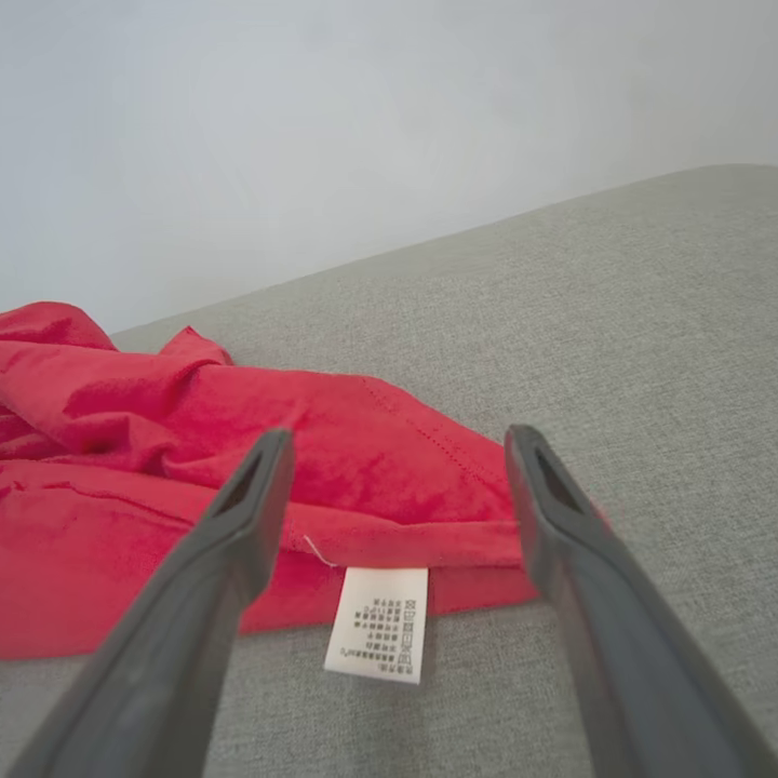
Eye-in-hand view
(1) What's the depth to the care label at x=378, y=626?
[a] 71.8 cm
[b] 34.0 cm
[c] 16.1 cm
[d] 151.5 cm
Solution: [c] 16.1 cm
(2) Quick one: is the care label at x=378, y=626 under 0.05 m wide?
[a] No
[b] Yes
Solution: [b] Yes
